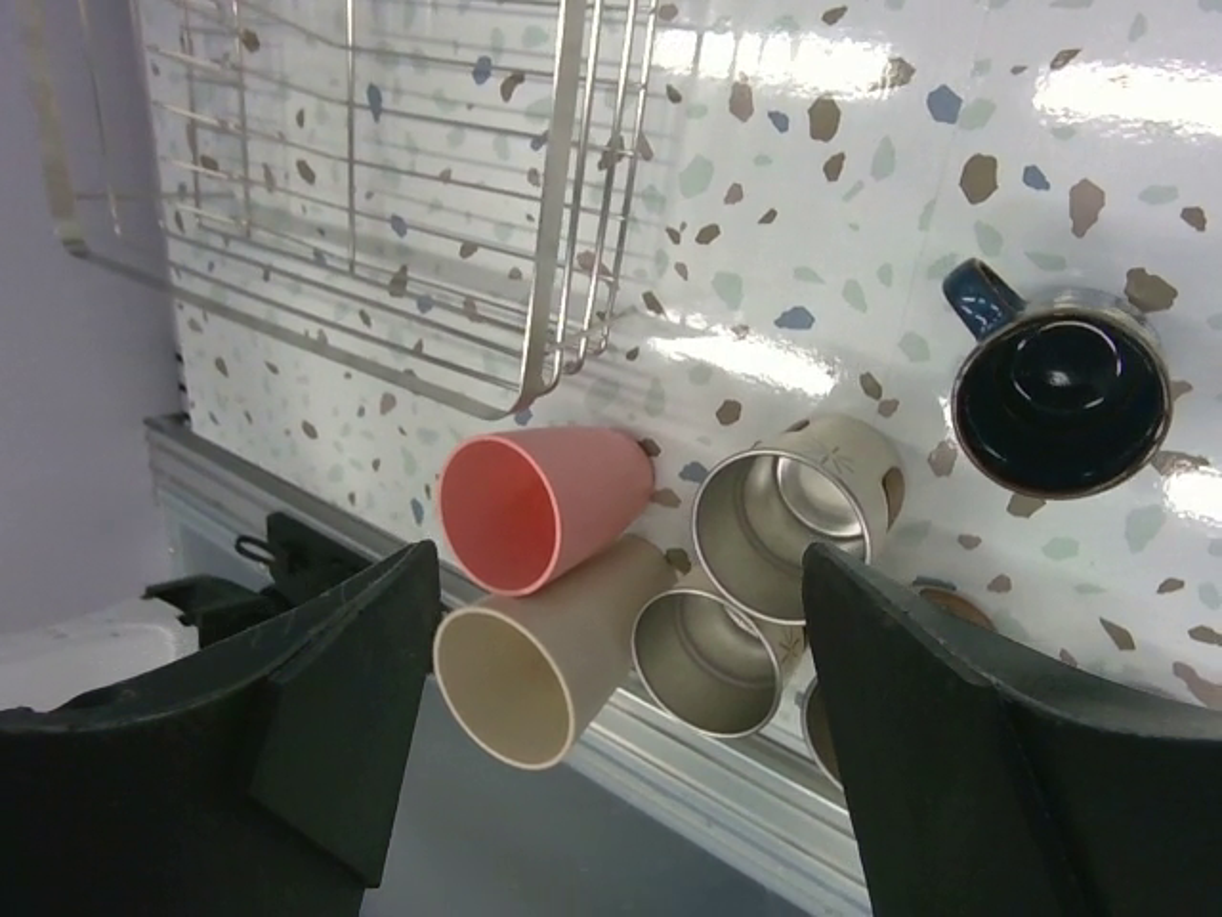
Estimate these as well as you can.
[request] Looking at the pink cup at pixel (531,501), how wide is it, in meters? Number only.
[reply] 0.071
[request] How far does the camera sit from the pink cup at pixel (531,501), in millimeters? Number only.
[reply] 408
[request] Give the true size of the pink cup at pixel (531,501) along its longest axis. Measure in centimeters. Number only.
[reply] 11.2
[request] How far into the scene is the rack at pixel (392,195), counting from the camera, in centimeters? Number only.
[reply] 47.4
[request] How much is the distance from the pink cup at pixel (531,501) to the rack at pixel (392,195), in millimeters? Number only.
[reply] 224
